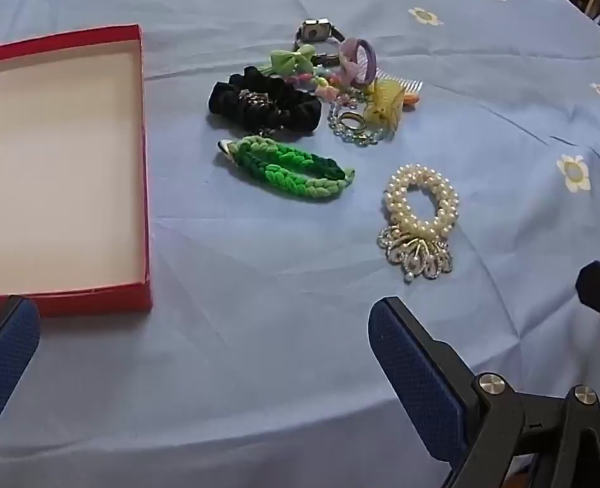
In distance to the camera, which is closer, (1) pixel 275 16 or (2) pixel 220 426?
(2) pixel 220 426

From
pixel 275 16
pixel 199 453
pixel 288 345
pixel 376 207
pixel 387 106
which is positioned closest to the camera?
pixel 199 453

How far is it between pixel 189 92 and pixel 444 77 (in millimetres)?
268

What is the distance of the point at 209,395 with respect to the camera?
0.18 meters

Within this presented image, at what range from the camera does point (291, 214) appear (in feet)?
0.81

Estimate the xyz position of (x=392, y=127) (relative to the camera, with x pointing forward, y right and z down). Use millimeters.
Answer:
(303, 77, -90)

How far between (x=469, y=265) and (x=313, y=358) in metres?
0.12

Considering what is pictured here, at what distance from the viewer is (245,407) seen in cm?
17.6

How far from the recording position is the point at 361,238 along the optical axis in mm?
244

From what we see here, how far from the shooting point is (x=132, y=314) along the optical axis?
0.19m

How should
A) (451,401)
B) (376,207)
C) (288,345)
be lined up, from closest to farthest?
1. (451,401)
2. (288,345)
3. (376,207)

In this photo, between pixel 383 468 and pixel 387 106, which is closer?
pixel 383 468

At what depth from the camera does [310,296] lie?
0.708 feet

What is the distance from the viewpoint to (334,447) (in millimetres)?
173

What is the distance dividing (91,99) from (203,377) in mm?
244

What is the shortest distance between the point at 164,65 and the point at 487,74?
36.5 cm

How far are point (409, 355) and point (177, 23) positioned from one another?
40.2 cm

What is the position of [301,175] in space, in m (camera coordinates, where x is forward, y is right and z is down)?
(0.264, 0.001, -0.046)

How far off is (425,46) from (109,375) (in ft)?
1.49

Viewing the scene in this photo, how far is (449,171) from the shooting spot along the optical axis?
292 millimetres

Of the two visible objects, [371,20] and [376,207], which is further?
[371,20]

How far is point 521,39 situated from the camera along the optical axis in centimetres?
49.2

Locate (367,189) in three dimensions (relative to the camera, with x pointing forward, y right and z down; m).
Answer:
(0.269, 0.048, -0.037)
